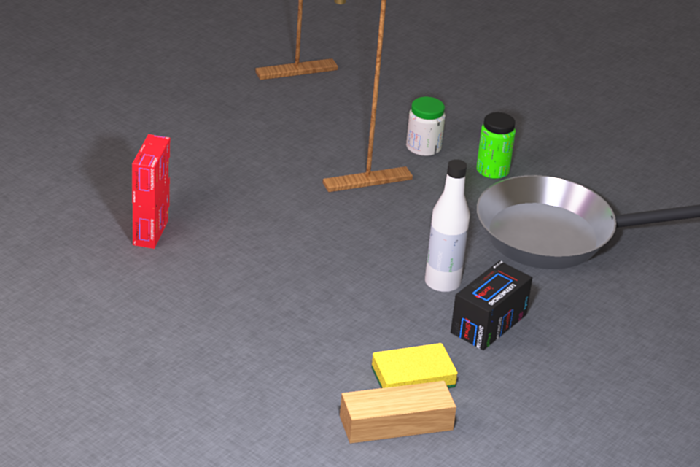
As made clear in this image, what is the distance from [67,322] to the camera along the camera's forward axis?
2.707 meters

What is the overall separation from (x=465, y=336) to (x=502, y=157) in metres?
0.472

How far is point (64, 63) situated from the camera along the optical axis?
3.343 metres

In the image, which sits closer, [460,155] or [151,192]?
[151,192]

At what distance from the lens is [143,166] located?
2784 millimetres

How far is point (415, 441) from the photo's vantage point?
2540 millimetres

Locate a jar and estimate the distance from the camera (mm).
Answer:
[426, 126], 3119 mm

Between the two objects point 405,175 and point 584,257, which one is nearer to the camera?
point 584,257

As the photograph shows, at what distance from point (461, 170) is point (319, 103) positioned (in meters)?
0.635

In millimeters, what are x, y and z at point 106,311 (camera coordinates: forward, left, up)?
(2736, 386, -123)

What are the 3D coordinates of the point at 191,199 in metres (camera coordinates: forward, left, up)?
(3.001, 0.276, 0.059)

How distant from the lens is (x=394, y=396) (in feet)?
8.350

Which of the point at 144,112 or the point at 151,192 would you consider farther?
the point at 144,112

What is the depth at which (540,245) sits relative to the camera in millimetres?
2954

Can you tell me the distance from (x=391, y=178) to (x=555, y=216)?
299 mm

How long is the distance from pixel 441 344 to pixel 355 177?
0.493 m

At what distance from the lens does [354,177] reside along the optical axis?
3069 mm

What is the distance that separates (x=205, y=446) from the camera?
2500 millimetres
